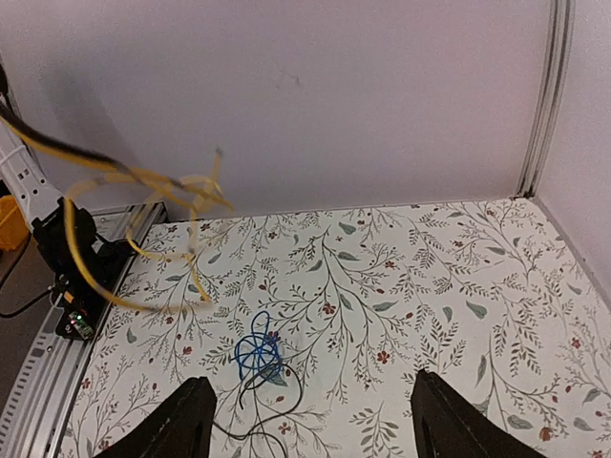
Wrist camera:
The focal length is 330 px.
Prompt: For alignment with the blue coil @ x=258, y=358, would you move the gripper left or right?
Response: Left, no doubt.

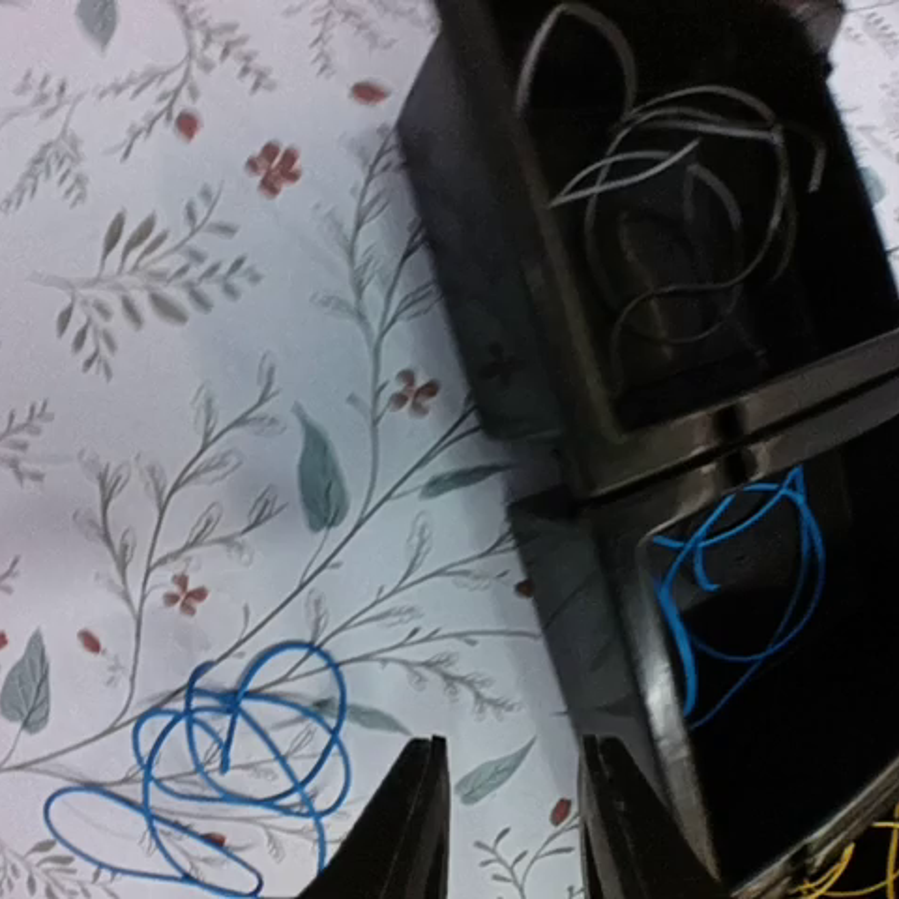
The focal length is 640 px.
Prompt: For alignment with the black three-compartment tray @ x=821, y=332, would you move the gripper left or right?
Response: Right, no doubt.

